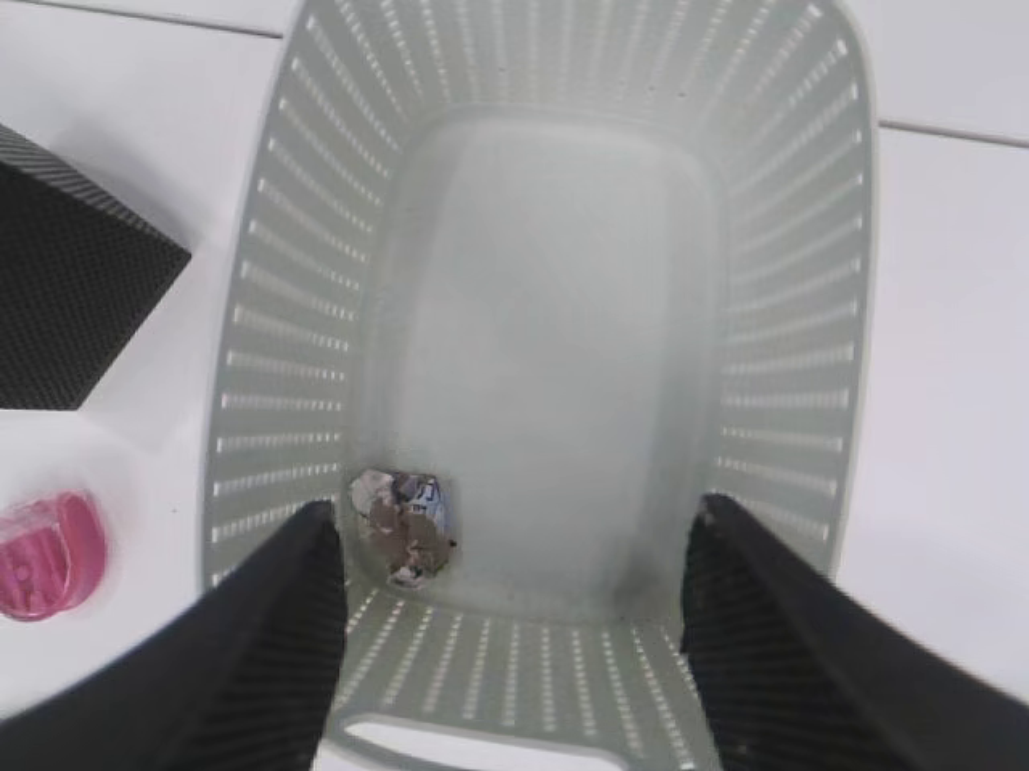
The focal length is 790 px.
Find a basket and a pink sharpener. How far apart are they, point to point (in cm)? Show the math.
Basket: pixel (552, 269), depth ≈ 28.6 cm
Pink sharpener: pixel (52, 538), depth ≈ 27.0 cm
Difference in the image plane ≈ 19.4 cm
Depth difference = 28.6 - 27.0 = 1.6 cm
Distance = sqrt(difference in the image plane^2 + depth difference^2) = sqrt(19.4^2 + 1.6^2) = 19.5 cm
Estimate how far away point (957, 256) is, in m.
0.284
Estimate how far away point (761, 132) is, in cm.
25.0
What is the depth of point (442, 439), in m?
0.282
